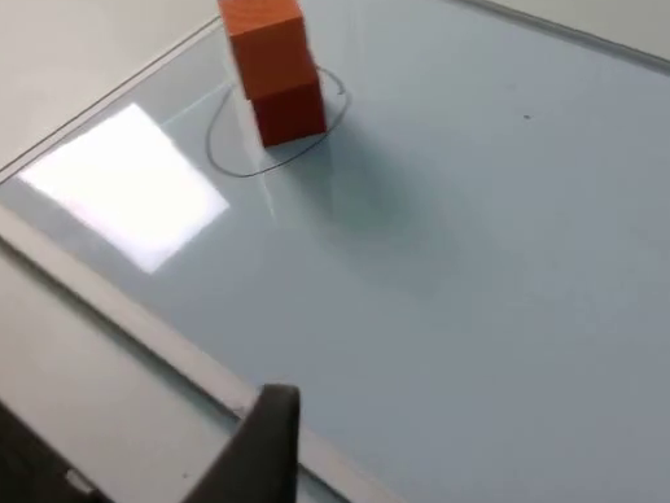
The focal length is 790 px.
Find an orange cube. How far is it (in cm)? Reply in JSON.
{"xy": [263, 27], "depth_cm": 49.5}
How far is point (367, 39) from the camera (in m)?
0.652
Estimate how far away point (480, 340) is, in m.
0.439
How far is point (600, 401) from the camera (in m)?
0.407
